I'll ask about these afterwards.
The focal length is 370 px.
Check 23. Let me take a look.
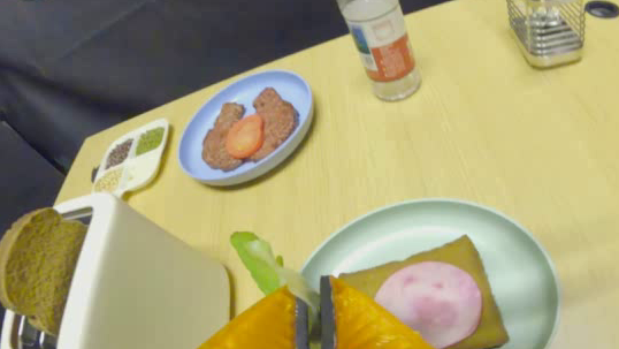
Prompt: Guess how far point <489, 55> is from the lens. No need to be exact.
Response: 43 cm

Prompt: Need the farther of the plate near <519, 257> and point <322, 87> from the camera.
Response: point <322, 87>

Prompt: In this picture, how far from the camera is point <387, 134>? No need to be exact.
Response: 41 cm

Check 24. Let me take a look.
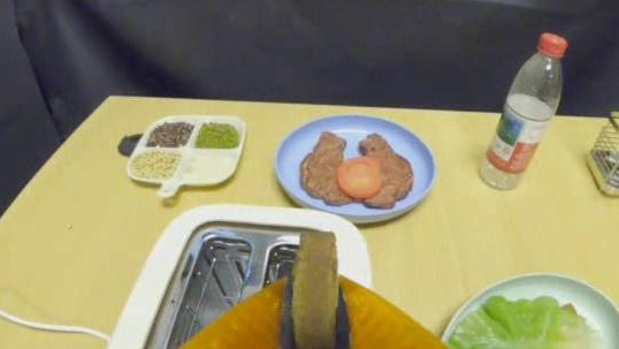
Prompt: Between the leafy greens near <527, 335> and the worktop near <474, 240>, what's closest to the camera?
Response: the leafy greens

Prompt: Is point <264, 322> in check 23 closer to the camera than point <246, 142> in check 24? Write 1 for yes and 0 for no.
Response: 1

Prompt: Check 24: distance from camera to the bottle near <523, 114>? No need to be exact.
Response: 38 cm

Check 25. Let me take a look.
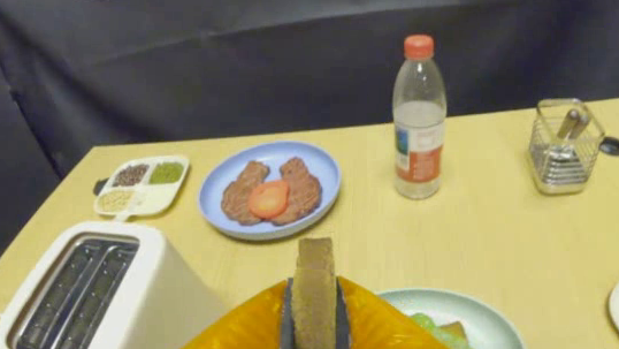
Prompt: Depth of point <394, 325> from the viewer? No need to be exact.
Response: 11 cm

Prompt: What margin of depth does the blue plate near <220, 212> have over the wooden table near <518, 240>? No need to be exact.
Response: 13 cm

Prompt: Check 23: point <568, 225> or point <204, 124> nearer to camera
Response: point <568, 225>

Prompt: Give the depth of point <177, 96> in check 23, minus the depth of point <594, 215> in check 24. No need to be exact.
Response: 39 cm

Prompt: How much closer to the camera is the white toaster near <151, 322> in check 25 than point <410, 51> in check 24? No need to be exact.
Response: 45 cm

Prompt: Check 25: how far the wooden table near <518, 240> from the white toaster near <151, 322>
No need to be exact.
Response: 39 cm

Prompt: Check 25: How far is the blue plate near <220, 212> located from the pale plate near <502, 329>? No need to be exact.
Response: 40 cm

